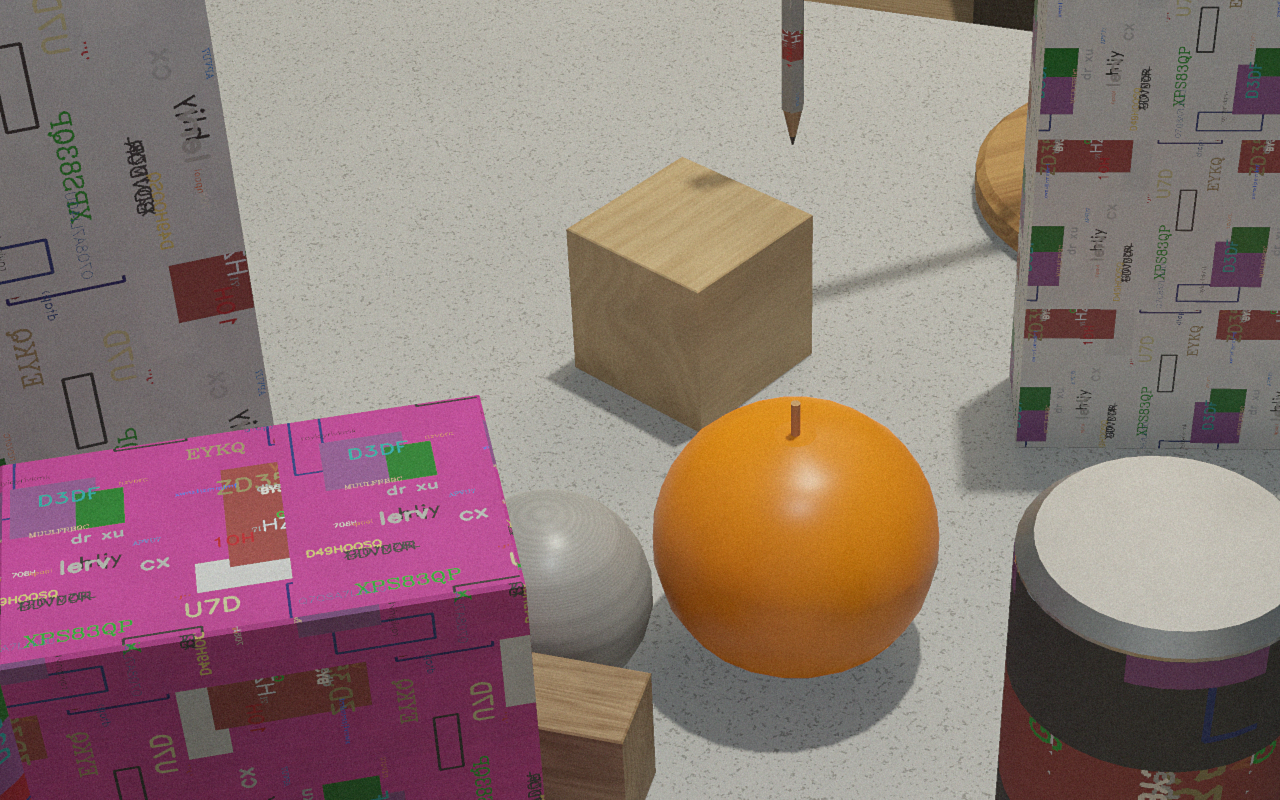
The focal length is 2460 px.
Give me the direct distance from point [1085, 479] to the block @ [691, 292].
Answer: Around 207 millimeters, point to point.
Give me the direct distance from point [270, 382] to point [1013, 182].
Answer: Around 262 millimeters, point to point.
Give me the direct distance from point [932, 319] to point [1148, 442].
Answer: Around 92 millimeters, point to point.
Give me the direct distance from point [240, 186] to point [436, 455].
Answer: Around 392 millimeters, point to point.
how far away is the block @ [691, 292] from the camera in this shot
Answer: About 733 millimeters from the camera.
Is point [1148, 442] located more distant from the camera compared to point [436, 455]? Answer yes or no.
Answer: Yes
